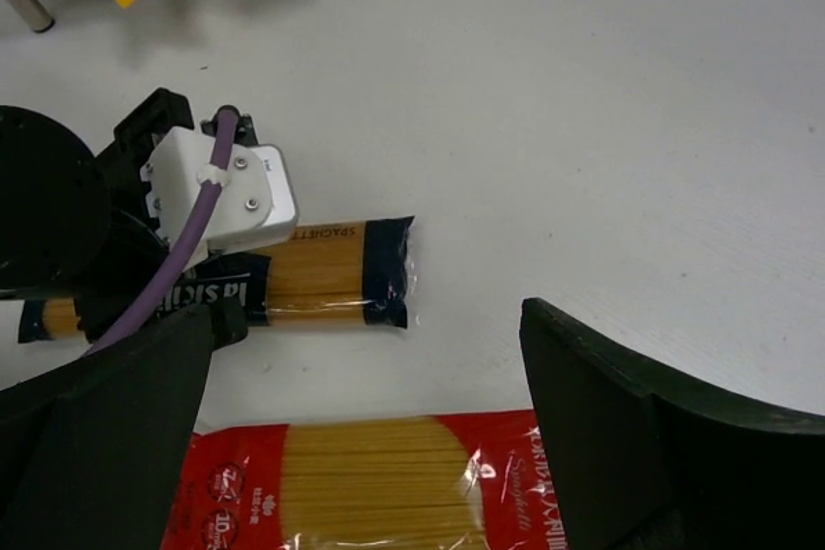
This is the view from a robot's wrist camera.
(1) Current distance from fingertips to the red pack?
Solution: The separation between the fingertips and the red pack measures 18.0 centimetres.
